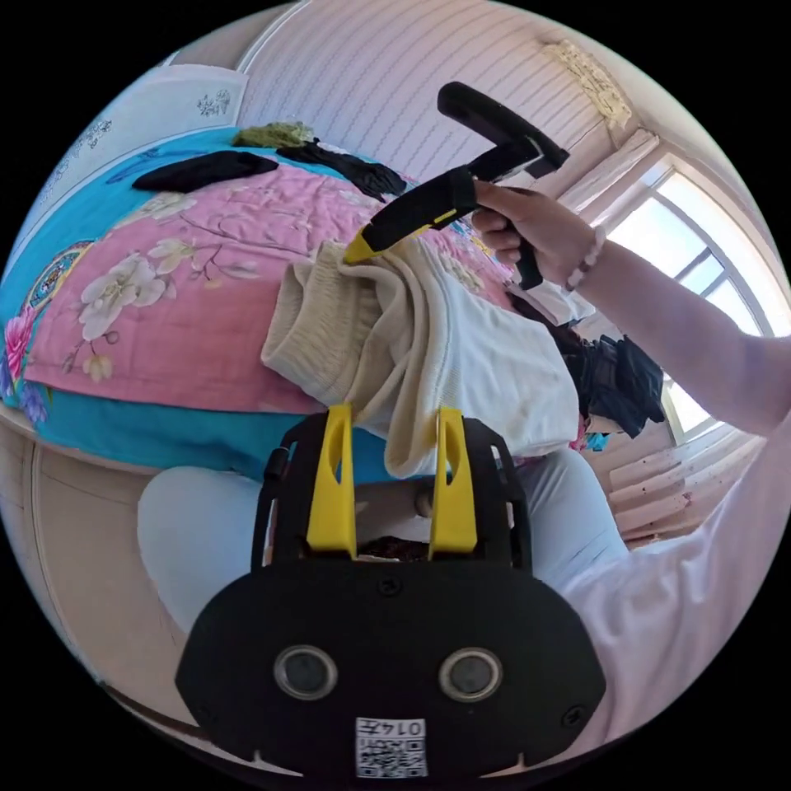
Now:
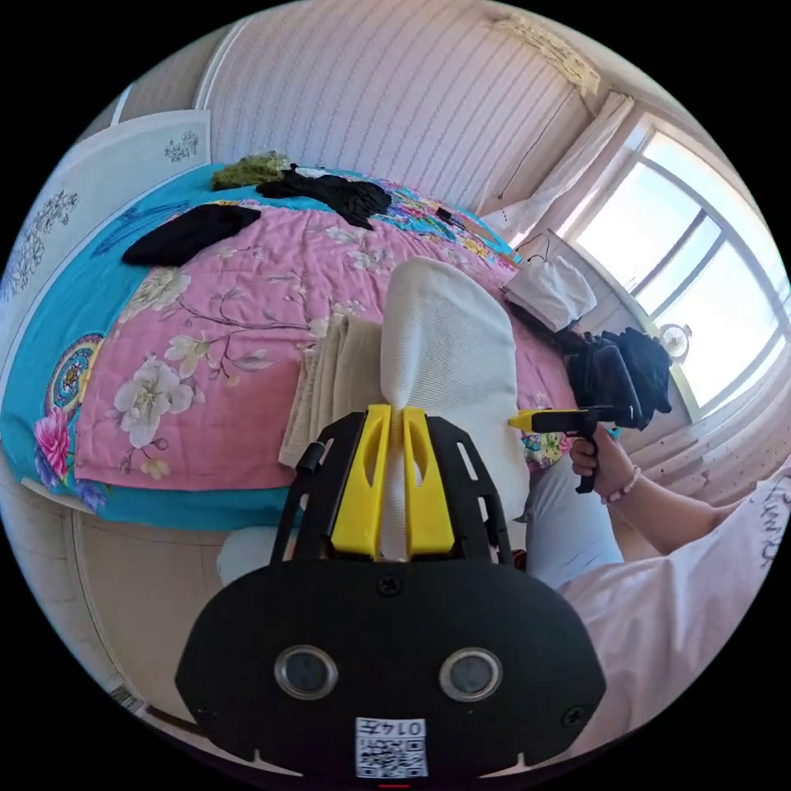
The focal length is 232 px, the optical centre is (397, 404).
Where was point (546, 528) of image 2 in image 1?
[543, 520]
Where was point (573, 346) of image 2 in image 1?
[571, 346]
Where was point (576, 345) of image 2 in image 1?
[574, 346]
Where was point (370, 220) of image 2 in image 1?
[383, 195]
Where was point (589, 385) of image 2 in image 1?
[585, 385]
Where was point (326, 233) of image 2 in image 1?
[340, 193]
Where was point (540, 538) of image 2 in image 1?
[536, 530]
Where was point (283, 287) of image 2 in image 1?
[289, 220]
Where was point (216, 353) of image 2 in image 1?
[202, 257]
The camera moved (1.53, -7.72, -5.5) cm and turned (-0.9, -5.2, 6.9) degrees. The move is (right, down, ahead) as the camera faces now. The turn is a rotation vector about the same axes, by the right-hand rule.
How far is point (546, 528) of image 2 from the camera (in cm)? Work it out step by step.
Match in image 1: (543, 520)
Lens distortion: too large to triangulate
Estimated depth ≈ 35.3 cm
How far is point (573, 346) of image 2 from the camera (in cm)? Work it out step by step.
Match in image 1: (571, 346)
Lens distortion: too large to triangulate
Estimated depth ≈ 62.8 cm
